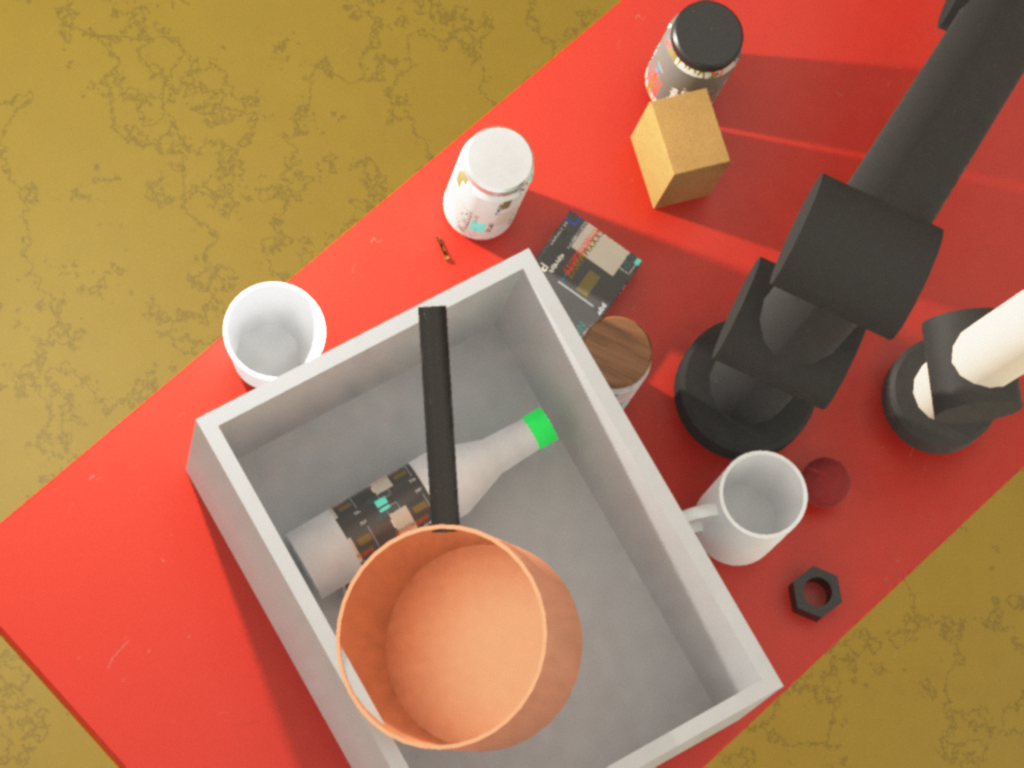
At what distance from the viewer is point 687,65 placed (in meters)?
2.741

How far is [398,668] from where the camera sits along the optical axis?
2.593 m

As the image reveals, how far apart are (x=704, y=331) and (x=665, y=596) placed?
23.3 centimetres

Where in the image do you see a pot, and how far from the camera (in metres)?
(457,611), 2.584 metres

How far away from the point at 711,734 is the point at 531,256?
1.386ft

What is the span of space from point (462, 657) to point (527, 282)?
0.992ft

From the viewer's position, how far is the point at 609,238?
2782 millimetres

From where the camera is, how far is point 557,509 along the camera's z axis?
274.1 cm

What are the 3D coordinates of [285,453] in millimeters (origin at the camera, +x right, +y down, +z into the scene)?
(-187, 57, 2720)

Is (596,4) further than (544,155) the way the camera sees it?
Yes

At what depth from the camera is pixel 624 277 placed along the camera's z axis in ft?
9.104

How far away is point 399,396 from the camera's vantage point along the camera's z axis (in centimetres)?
274.6

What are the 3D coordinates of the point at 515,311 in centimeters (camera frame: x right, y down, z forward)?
(0.3, -5.9, 269.4)

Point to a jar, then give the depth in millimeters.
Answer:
(696,51), 2733 millimeters

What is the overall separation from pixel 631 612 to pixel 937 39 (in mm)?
591

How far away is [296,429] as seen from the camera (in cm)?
272.6

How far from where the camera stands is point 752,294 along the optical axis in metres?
2.563

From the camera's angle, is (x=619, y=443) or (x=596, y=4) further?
(x=596, y=4)

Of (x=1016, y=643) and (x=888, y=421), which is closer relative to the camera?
(x=888, y=421)
